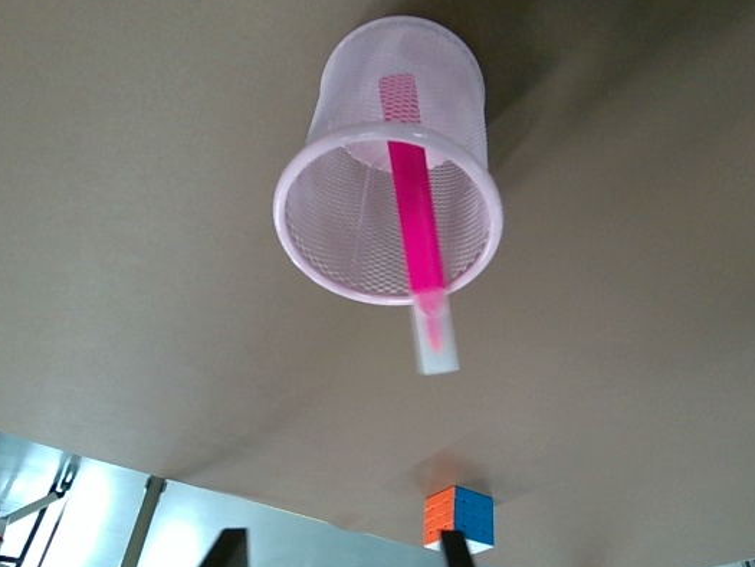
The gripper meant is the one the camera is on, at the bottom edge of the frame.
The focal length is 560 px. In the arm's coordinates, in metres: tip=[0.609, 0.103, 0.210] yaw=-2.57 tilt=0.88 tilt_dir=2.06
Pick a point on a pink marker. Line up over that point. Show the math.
Pink marker: at (420, 245)
Where the gripper would land: (393, 128)
Offset right in the picture ≈ 0.017 m
Offset up in the picture ≈ 0.003 m
Picture right, in the arm's axes = (cos(yaw), sin(yaw)) = (cos(-2.57), sin(-2.57)) = (-0.841, -0.541)
Picture up, in the arm's axes = (-sin(yaw), cos(yaw)) = (0.541, -0.841)
Move = offset right × picture right + offset up × picture up = 0.017 × (-0.841, -0.541) + 0.003 × (0.541, -0.841) = (-0.013, -0.012) m
Target = tip + move = (0.609, 0.103) + (-0.013, -0.012) = (0.596, 0.091) m
Length of the move = √((-0.013)² + (-0.012)²) = 0.018 m
Lined up already (within 0.02 m)? 0.018 < 0.02, so yes
